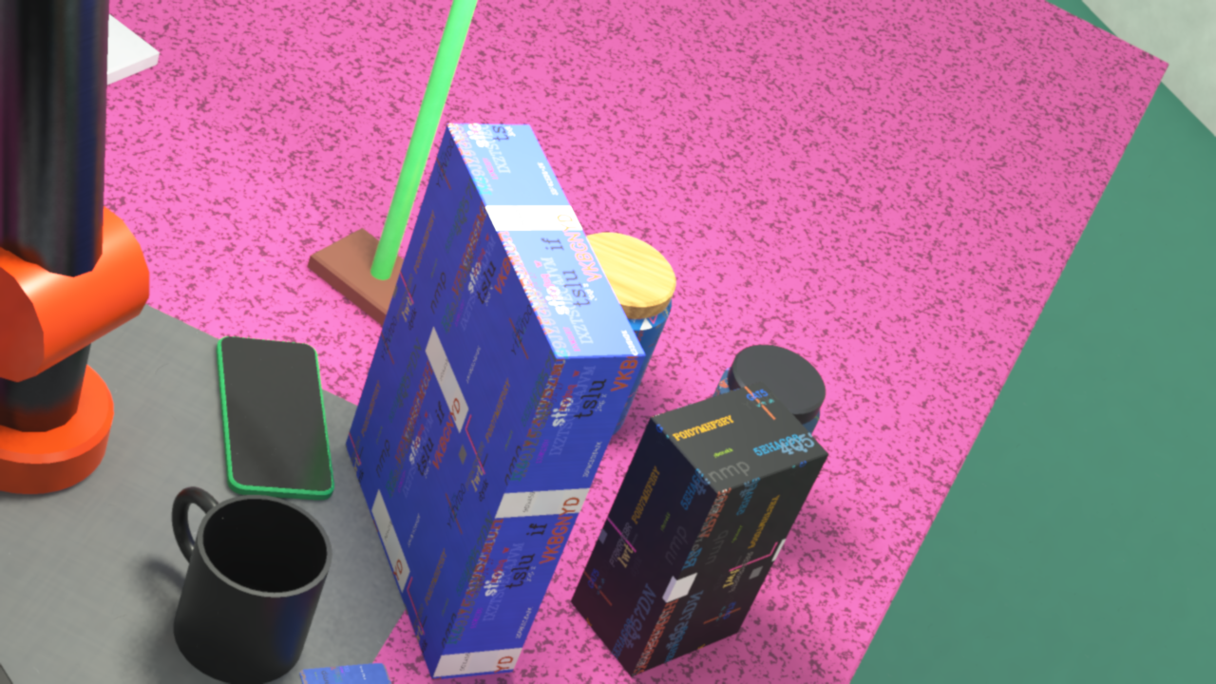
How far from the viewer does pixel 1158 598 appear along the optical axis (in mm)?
2824

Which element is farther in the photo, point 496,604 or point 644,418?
point 644,418

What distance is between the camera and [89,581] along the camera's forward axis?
1.353 metres

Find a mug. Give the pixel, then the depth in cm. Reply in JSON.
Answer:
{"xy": [253, 559], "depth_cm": 136.8}

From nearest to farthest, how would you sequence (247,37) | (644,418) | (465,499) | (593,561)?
(465,499) < (593,561) < (644,418) < (247,37)

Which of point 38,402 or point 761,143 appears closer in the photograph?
point 38,402

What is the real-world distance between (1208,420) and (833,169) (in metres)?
1.397

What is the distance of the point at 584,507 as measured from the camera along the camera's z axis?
1526 mm

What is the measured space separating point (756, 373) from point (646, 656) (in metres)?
0.197

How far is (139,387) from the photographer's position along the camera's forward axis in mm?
1485

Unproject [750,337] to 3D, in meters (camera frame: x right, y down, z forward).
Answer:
(0.107, -0.003, 1.715)

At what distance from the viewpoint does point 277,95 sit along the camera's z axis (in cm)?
176.2

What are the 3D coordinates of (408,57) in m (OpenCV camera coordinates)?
(-0.162, -0.232, 1.853)

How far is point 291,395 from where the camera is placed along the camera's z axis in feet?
4.951

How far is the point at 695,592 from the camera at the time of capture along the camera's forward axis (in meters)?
1.396

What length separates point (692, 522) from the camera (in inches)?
52.90

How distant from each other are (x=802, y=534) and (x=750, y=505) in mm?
222

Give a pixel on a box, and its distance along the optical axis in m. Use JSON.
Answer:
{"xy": [696, 525], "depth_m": 1.341}

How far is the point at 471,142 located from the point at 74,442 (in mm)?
309
